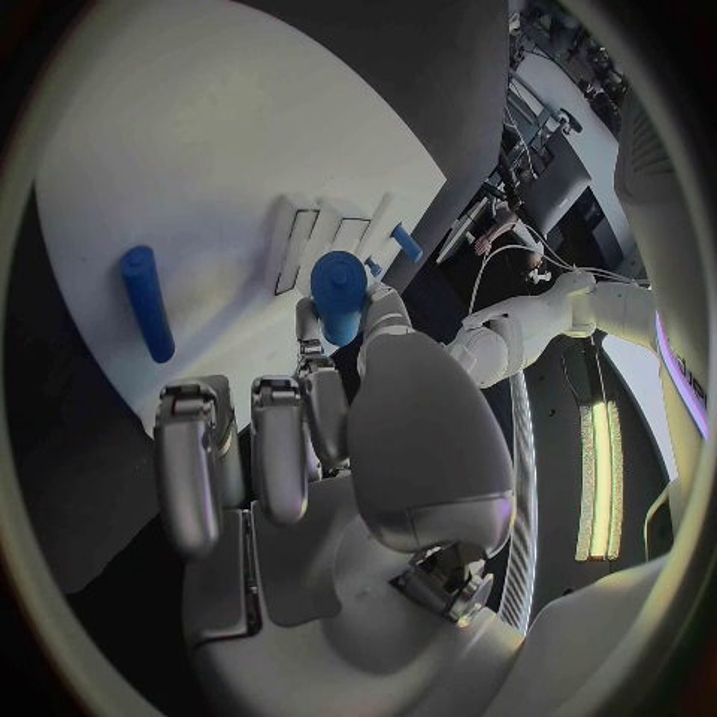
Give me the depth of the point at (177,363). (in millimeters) Approx. 105 mm
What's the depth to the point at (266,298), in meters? Approx. 0.146 m
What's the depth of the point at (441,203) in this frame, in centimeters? Approx. 32.3 cm
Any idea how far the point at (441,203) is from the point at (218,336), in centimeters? Approx. 40.2 cm
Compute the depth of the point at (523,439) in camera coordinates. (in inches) Approx. 75.5 in
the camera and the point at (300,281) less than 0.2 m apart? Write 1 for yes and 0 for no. 1
